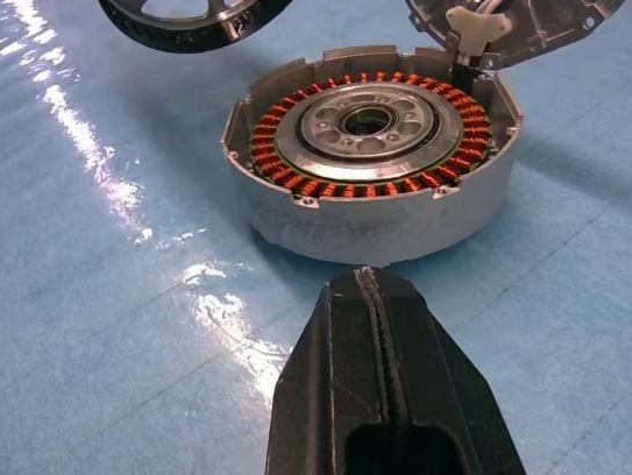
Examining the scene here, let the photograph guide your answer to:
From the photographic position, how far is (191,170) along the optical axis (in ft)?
0.664

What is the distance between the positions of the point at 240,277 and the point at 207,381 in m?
0.037

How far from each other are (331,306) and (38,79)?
1.021 feet

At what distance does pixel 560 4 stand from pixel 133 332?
0.163m

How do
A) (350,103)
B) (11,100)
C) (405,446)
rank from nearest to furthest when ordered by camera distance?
1. (405,446)
2. (350,103)
3. (11,100)

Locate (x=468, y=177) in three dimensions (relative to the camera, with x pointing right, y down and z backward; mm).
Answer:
(41, -16, -126)

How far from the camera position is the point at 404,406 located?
63 mm

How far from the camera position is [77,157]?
224 millimetres

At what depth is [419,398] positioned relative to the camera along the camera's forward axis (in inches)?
2.51

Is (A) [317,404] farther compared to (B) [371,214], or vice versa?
(B) [371,214]

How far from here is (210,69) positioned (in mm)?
271

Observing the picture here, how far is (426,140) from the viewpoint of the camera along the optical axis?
146 millimetres

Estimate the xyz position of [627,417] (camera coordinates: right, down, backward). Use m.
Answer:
(0.074, 0.043, -0.110)

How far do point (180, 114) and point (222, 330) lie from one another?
5.53 inches

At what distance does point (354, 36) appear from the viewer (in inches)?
10.74

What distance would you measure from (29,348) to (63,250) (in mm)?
43

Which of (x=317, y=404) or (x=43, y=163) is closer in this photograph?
(x=317, y=404)

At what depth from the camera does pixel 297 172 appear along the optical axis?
146 mm

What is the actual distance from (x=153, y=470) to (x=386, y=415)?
0.268 ft

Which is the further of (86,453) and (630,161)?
(630,161)

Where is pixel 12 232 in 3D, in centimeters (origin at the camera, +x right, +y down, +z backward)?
(-12.7, -0.2, -19.0)

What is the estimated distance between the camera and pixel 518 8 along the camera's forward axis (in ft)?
0.473

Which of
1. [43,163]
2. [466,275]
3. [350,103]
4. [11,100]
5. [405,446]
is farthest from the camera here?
[11,100]
